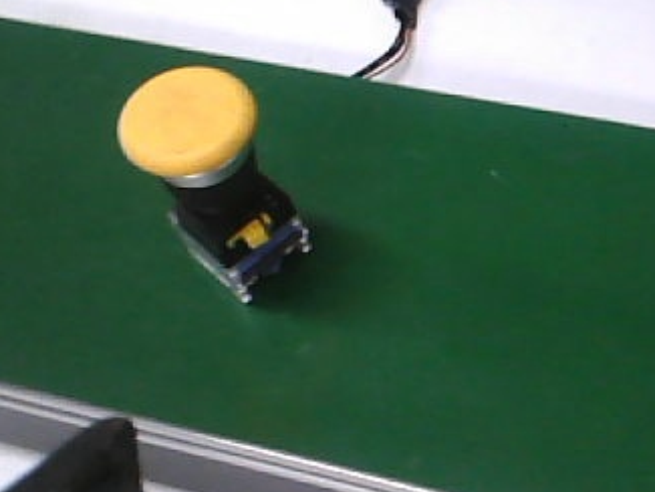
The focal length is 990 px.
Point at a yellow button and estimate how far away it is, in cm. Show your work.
Pixel: (188, 119)
Edge pixels: (119, 121), (254, 121)
Size in the image = 254 - 119 = 135 px
Physical size ≈ 3.5 cm
Distance from the camera = focal length * physical size / size in the image = 990 * 3.5 / 135 = 25.7 cm
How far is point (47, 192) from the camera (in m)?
0.354
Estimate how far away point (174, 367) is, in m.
0.313
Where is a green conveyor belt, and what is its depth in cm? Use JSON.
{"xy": [591, 325], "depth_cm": 31.4}
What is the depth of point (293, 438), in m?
0.298
